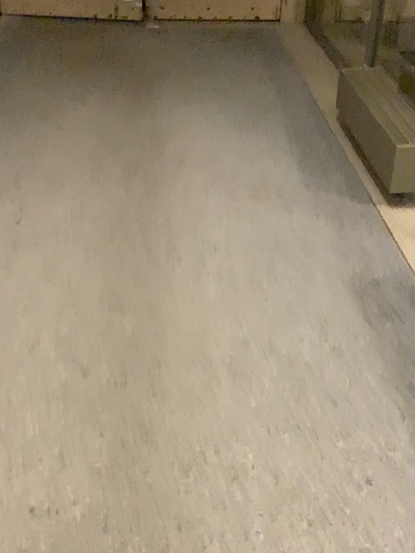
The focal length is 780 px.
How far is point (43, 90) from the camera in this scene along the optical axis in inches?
185

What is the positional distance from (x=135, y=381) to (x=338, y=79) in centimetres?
309

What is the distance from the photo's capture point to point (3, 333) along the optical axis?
2.49 meters

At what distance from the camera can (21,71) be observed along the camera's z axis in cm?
501

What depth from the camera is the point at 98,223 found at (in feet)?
10.5

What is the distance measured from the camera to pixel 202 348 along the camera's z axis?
2443 millimetres

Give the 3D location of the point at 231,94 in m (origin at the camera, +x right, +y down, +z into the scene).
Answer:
(0.15, -1.10, 4.79)

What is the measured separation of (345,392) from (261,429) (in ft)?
1.02

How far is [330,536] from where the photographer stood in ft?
5.89

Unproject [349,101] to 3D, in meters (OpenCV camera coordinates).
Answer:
(0.74, -0.91, 4.11)

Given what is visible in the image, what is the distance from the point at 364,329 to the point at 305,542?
0.95 meters

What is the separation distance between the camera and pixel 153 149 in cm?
395

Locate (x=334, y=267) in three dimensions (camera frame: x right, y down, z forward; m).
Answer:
(0.48, -0.03, 2.93)

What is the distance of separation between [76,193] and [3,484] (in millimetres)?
1777

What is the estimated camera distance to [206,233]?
314 centimetres

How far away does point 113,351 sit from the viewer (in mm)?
2411
